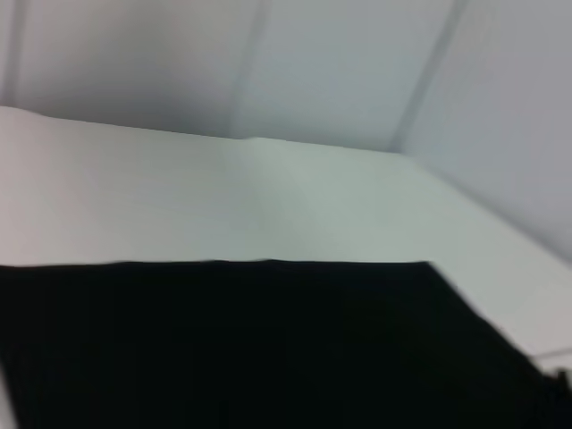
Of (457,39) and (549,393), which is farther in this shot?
(457,39)

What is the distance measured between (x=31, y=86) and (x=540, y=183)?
2.649ft

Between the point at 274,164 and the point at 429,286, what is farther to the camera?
the point at 274,164

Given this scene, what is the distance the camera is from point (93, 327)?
0.42 m

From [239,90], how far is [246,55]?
56 mm

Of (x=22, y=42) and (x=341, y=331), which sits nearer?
(x=341, y=331)

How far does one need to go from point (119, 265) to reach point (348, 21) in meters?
0.62

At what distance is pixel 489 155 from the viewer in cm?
100.4

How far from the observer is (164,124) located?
85.0cm

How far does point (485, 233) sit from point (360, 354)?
0.46 meters

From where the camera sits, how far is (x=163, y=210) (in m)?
0.62

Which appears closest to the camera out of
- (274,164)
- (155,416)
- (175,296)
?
(155,416)

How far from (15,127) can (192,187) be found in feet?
0.77

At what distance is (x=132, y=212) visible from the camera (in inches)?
23.40

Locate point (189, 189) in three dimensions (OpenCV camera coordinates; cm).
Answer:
(-11.3, -3.5, 68.3)

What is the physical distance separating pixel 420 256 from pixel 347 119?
0.40 m

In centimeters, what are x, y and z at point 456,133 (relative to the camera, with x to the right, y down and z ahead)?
(33.8, -16.1, 105.2)

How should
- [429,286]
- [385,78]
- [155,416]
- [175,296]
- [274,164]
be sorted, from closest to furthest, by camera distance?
[155,416] < [175,296] < [429,286] < [274,164] < [385,78]

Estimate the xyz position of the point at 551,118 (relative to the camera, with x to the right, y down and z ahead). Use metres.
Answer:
(0.455, -0.166, 0.920)

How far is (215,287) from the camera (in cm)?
51.9

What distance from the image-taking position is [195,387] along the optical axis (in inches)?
15.96

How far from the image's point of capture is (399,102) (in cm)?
107.6

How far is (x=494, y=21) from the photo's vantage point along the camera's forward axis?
988mm
